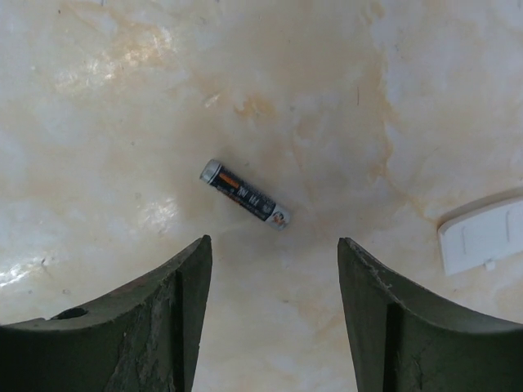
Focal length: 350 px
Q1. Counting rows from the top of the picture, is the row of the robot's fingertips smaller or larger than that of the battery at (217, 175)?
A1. Larger.

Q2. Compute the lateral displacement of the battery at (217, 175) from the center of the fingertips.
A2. 2.3 centimeters left.

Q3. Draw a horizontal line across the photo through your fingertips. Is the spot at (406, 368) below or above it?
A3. Below.

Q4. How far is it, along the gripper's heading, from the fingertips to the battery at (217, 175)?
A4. 2.1 centimeters.

